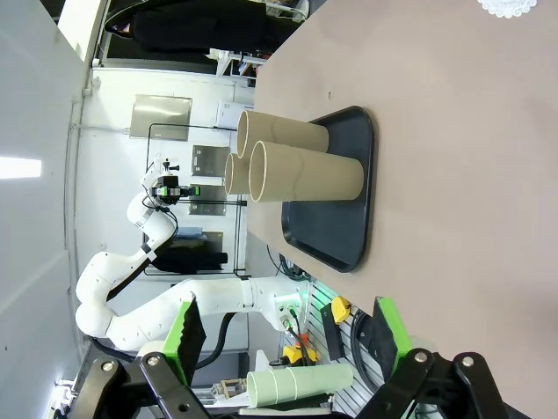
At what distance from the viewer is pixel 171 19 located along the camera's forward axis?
1881mm

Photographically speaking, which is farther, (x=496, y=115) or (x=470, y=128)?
(x=470, y=128)

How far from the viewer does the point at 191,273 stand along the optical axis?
4180 millimetres

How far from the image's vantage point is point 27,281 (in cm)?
231.7

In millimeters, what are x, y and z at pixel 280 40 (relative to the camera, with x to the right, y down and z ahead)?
(10, -1307, 2231)

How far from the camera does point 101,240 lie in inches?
150.24

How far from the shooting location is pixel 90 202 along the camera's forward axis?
3.736 meters

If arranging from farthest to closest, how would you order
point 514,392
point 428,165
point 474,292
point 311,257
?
1. point 311,257
2. point 428,165
3. point 474,292
4. point 514,392

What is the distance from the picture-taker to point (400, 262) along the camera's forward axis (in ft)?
1.266

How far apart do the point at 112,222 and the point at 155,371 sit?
434.4cm

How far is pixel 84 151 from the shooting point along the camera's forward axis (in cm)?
366.5

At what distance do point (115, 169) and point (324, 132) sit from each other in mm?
3961

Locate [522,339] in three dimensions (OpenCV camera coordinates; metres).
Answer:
(0.218, 0.115, 0.209)

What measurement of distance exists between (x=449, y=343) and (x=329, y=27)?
1.967 ft

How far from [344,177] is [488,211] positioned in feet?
0.728

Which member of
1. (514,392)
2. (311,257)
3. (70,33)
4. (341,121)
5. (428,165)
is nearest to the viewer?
(514,392)

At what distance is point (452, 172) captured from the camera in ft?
1.014

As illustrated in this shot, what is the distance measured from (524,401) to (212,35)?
2450 mm

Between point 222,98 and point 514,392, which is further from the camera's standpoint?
point 222,98

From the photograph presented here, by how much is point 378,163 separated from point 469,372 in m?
0.388

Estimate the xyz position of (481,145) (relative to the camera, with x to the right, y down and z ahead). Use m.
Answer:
(0.202, -0.065, 0.269)

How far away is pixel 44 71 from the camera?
7.579 ft

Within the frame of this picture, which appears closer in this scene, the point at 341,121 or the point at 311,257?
the point at 341,121
